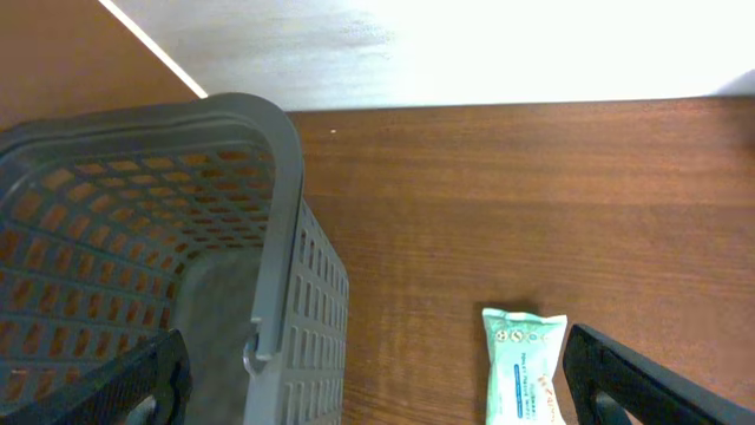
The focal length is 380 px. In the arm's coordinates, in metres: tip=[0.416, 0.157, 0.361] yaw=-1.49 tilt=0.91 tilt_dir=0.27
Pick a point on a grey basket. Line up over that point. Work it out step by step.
Grey basket: pixel (280, 213)
Where the gripper would land: (455, 380)
Error right in the picture ≈ -0.078 m
Error up in the picture ≈ 0.082 m
Picture right, in the arm's axes = (cos(yaw), sin(yaw)) = (cos(-1.49), sin(-1.49)) = (0.081, -0.997)
Picture up, in the arm's axes = (-sin(yaw), cos(yaw)) = (0.997, 0.081)
Move = error right · picture right + error up · picture up = -0.078 · (0.081, -0.997) + 0.082 · (0.997, 0.081) = (0.075, 0.084) m
Goal = tip + move = (0.416, 0.157) + (0.075, 0.084) = (0.491, 0.241) m
Length of the move = √(0.075² + 0.084²) = 0.113 m
Already lined up (within 0.02 m)? 0.113 ≥ 0.02, so no
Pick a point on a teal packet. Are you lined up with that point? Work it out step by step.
Teal packet: pixel (524, 366)
Where the gripper would land: (455, 380)
Error right in the picture ≈ 0.071 m
Error up in the picture ≈ 0.011 m
Picture right, in the arm's axes = (cos(yaw), sin(yaw)) = (cos(-1.49), sin(-1.49)) = (0.081, -0.997)
Picture up, in the arm's axes = (-sin(yaw), cos(yaw)) = (0.997, 0.081)
Move = error right · picture right + error up · picture up = 0.071 · (0.081, -0.997) + 0.011 · (0.997, 0.081) = (0.017, -0.070) m
Goal = tip + move = (0.416, 0.157) + (0.017, -0.070) = (0.433, 0.087) m
Length of the move = √(0.017² + (-0.070)²) = 0.072 m
Lined up (within 0.02 m)? 0.072 ≥ 0.02, so no
